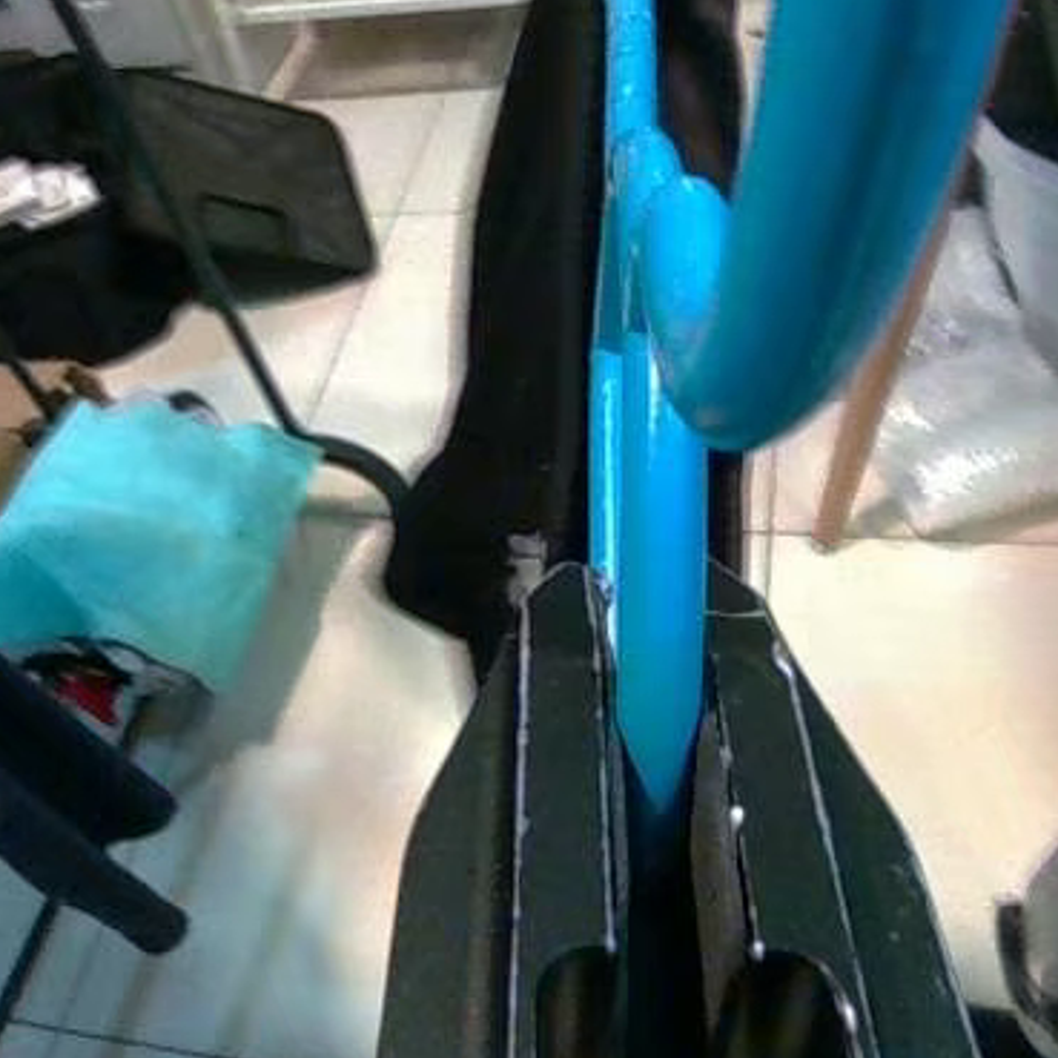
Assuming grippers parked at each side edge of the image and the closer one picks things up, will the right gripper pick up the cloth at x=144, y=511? No.
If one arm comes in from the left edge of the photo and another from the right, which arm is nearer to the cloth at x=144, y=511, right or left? Left.
